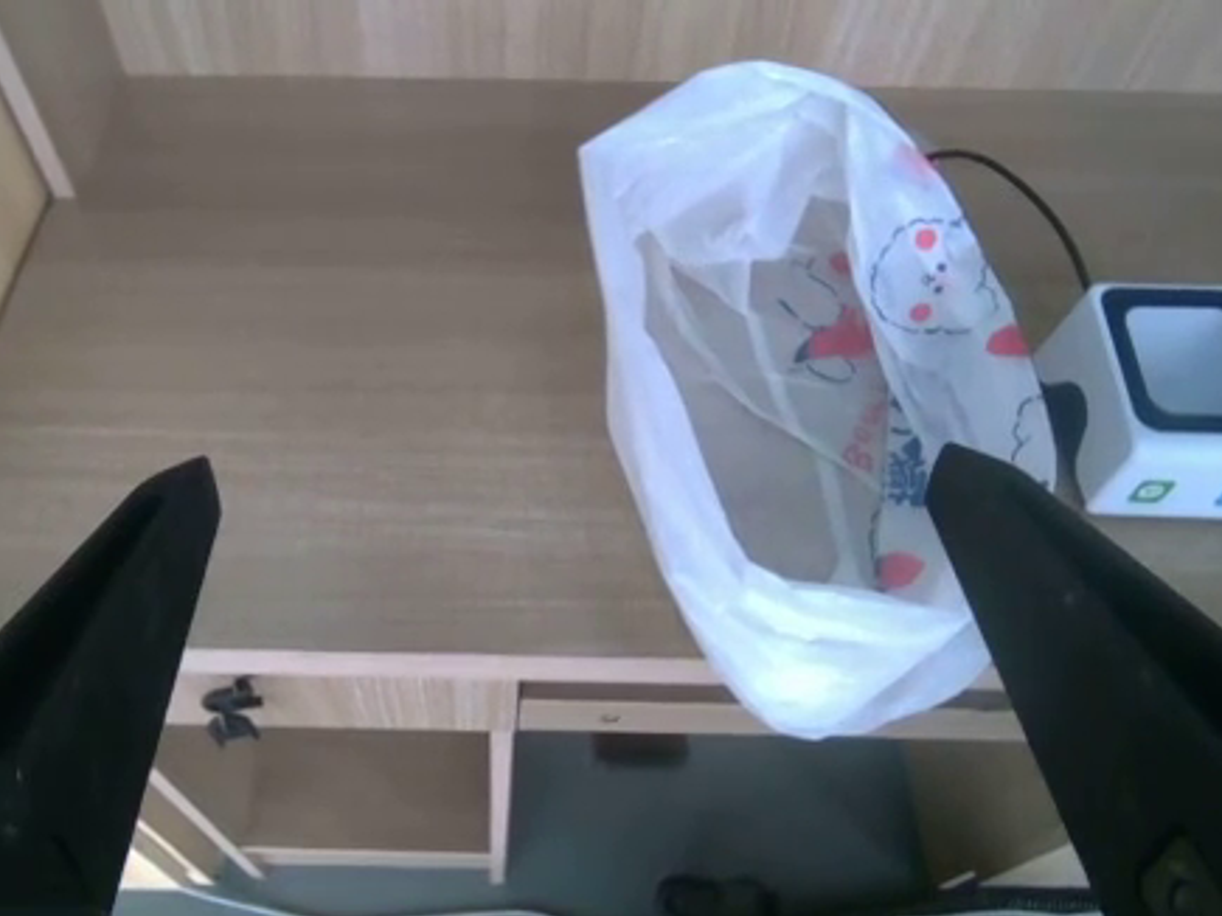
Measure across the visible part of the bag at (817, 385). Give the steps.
Real size ~ 34.0 cm
Opposite edges: (703, 74), (934, 705)
Apparent size = sqrt((934 - 703)**2 + (705 - 74)**2) = 672 px
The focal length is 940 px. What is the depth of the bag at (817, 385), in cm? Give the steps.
Depth = focal length * real size / apparent size = 940 * 34.0 / 672 = 47.6 cm
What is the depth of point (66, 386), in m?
0.540
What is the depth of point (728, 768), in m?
1.160
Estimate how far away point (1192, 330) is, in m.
0.488
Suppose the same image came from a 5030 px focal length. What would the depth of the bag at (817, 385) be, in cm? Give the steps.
Depth = focal length * real size / apparent size = 5030 * 34.0 / 672 = 254.5 cm
